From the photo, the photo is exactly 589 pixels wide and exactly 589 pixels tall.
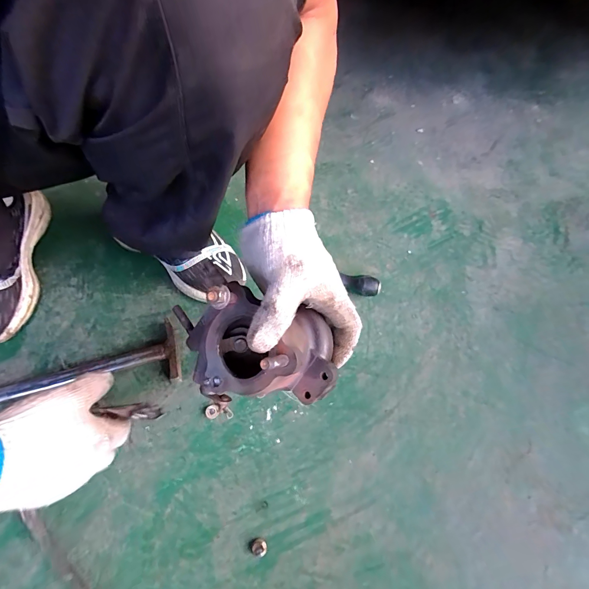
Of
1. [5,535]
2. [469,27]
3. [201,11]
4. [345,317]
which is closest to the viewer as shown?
[201,11]

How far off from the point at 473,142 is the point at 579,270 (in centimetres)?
39.4

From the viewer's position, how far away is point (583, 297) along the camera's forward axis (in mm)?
600

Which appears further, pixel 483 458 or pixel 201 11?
pixel 483 458

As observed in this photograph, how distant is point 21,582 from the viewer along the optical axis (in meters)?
0.359

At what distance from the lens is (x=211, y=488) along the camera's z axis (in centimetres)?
41.3

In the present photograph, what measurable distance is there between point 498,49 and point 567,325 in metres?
0.882

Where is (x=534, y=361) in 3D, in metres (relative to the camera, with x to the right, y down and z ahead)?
(0.382, 0.107, 0.523)

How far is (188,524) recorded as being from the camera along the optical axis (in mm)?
392

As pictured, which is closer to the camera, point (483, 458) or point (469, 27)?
point (483, 458)

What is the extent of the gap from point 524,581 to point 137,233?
0.625 m

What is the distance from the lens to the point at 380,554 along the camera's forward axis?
0.390m

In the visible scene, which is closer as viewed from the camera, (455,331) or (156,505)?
(156,505)

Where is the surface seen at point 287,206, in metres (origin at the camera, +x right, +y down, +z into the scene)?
(-0.006, -0.079, 0.296)

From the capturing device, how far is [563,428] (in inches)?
18.72

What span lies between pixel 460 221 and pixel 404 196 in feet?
0.407

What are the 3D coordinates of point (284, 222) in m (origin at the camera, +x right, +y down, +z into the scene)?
(-0.009, -0.064, 0.291)

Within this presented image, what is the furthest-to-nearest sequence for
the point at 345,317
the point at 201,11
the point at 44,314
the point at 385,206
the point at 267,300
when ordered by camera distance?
1. the point at 385,206
2. the point at 44,314
3. the point at 345,317
4. the point at 267,300
5. the point at 201,11

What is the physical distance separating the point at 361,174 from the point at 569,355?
20.12 inches

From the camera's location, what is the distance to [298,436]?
1.474 feet

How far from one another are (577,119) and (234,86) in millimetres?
1112

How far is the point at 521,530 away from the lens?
41.0cm

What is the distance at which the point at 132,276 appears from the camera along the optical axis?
563mm
